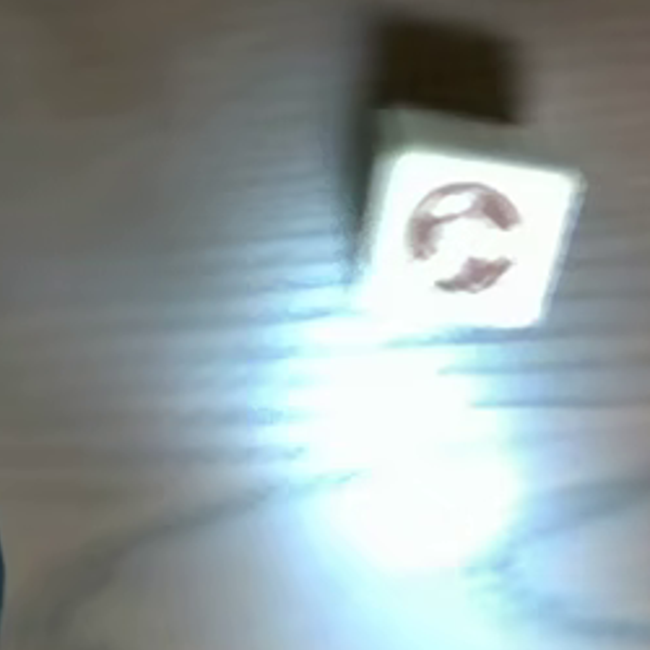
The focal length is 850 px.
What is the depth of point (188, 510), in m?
0.195
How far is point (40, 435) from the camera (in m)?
0.185
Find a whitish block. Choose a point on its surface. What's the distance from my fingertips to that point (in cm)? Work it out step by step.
Where the fingertips would meet: at (327, 545), depth: about 9.5 cm
Whitish block: at (471, 204), depth: about 14.2 cm
Forward = object depth - fingertip depth = 14.2 - 9.5 = 4.7 cm
Right of the fingertips: about 2.4 cm
Down from the fingertips: about -4.1 cm
Total distance = sqrt(forward^2 + right^2 + down^2) = sqrt(4.7^2 + 2.4^2 + (-4.1)^2) = 6.7 cm
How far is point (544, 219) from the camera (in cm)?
14.4
